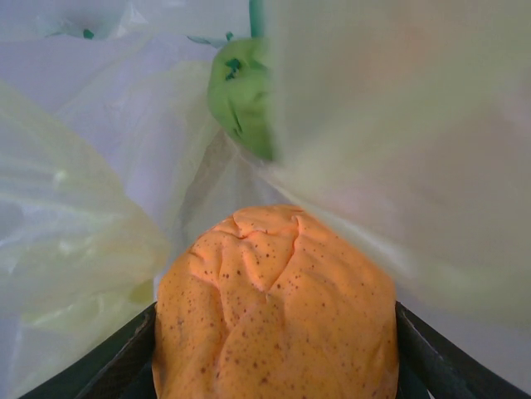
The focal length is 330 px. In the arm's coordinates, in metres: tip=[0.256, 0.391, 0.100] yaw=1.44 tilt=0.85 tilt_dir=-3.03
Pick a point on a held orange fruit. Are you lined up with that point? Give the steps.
Held orange fruit: at (275, 283)
Where the gripper would land if lowered straight down: (275, 318)
Gap right in the picture ≈ 0.005 m
Gap up in the picture ≈ 0.008 m
Picture right, in the arm's axes = (cos(yaw), sin(yaw)) = (cos(1.44), sin(1.44)) = (0.130, 0.991)
Picture up, in the arm's axes = (-sin(yaw), cos(yaw)) = (-0.991, 0.130)
Move = gap right * picture right + gap up * picture up = 0.005 * (0.130, 0.991) + 0.008 * (-0.991, 0.130) = (-0.007, 0.006) m
Target = tip + move = (0.256, 0.391) + (-0.007, 0.006) = (0.249, 0.397) m
Distance to move = sqrt((-0.007)^2 + 0.006^2) = 0.009 m
Lined up (within 0.02 m)? 0.009 < 0.02, so yes
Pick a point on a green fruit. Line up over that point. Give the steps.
Green fruit: at (241, 104)
Where the gripper would land if lowered straight down: (275, 318)
Gap right in the picture ≈ -0.026 m
Gap up in the picture ≈ 0.103 m
Picture right, in the arm's axes = (cos(yaw), sin(yaw)) = (cos(1.44), sin(1.44)) = (0.130, 0.991)
Picture up, in the arm's axes = (-sin(yaw), cos(yaw)) = (-0.991, 0.130)
Move = gap right * picture right + gap up * picture up = -0.026 * (0.130, 0.991) + 0.103 * (-0.991, 0.130) = (-0.105, -0.012) m
Target = tip + move = (0.256, 0.391) + (-0.105, -0.012) = (0.151, 0.379) m
Distance to move = sqrt((-0.105)^2 + (-0.012)^2) = 0.106 m
Already lined up (within 0.02 m)? 0.106 >= 0.02, so no
